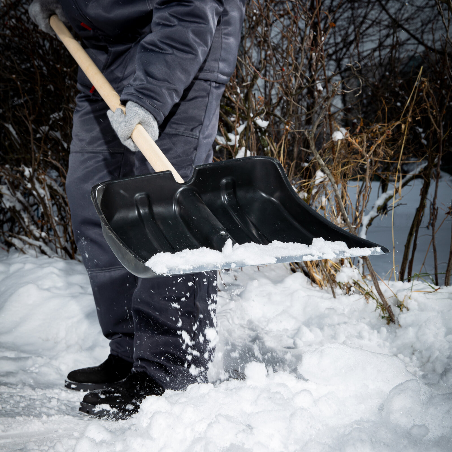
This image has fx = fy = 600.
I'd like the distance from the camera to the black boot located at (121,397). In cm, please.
About 144.8 cm
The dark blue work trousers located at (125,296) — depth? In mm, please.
About 1645 mm
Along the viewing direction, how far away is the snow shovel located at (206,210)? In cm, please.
About 144.1 cm
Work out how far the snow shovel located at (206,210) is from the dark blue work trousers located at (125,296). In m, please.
About 0.384 m
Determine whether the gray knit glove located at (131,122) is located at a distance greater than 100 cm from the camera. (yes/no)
Yes
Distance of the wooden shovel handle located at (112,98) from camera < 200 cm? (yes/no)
Yes
